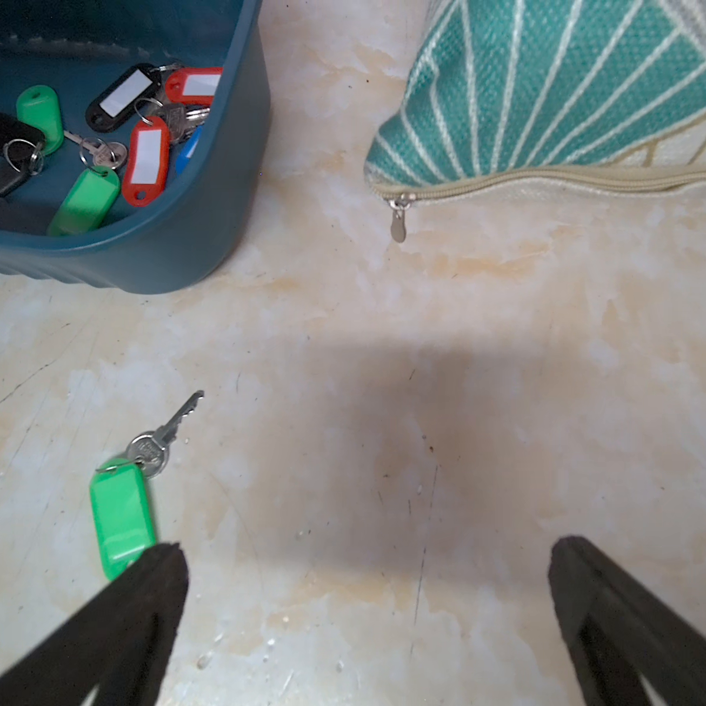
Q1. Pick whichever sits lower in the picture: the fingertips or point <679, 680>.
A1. point <679, 680>

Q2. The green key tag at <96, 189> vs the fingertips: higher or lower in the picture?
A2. higher

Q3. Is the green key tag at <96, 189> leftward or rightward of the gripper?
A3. left

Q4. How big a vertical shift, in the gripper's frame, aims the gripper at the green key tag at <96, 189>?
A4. 2.5 inches up

